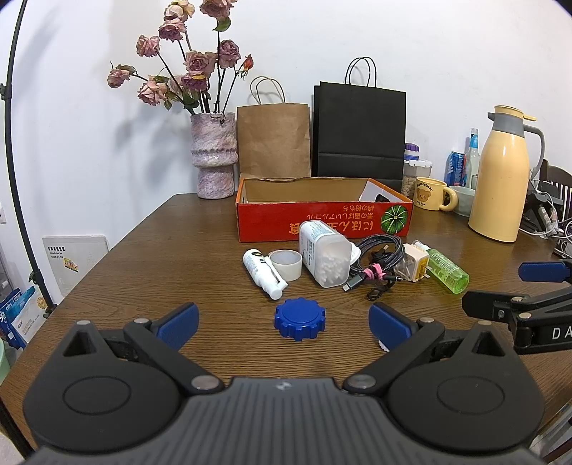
**Is the bear mug near (431, 194) or is the blue ridged lid near (299, 318) the farther one from the camera?**
the bear mug

**Is pixel (185, 133) or is the small white bottle near (264, 273) the farther one from the camera?**
pixel (185, 133)

**Is pixel (217, 28) or is the black paper bag near (359, 133) the farther one from the camera?**
the black paper bag near (359, 133)

**Is the brown paper bag near (274, 141) or is the translucent cup near (285, 264) the farther one from the camera?**
the brown paper bag

